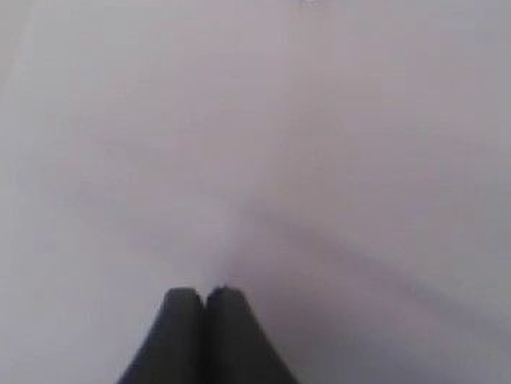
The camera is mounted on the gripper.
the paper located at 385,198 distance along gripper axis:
30 millimeters
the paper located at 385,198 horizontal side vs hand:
Right
